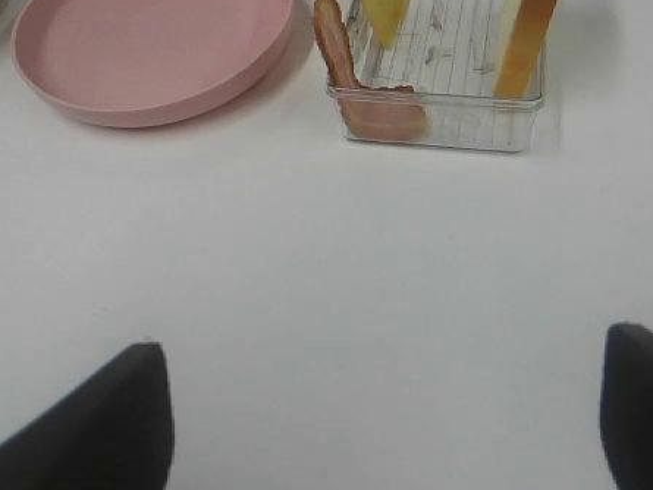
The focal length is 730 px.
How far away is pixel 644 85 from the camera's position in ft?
1.574

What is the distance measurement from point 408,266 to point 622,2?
28.9 cm

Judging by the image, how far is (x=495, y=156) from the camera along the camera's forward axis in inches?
18.05

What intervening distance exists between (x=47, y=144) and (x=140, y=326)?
0.171m

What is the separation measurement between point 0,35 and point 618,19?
0.476 metres

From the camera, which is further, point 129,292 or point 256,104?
point 256,104

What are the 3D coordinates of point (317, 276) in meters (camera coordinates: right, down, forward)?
(-0.005, 0.018, 0.420)

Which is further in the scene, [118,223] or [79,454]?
[118,223]

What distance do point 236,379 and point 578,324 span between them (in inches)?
7.09

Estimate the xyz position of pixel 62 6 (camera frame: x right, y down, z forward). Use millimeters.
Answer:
(-203, -184, 574)

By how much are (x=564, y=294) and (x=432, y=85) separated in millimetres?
185

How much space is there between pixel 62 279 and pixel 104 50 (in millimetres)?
200

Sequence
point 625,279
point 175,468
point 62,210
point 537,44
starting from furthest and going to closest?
point 62,210
point 537,44
point 625,279
point 175,468

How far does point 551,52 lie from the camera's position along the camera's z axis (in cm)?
51.1

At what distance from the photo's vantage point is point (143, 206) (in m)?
0.467

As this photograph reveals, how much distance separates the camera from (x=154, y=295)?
426 millimetres

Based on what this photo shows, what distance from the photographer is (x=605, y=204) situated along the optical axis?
0.426 meters

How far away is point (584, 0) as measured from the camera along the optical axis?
540 millimetres

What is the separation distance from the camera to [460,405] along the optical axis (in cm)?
36.5

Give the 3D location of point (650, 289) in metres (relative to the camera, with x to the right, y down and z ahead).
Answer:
(0.174, 0.024, 0.389)

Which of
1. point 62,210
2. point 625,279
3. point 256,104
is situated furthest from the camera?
point 256,104

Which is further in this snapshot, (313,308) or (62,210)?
(62,210)

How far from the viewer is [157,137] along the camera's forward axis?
0.502 metres
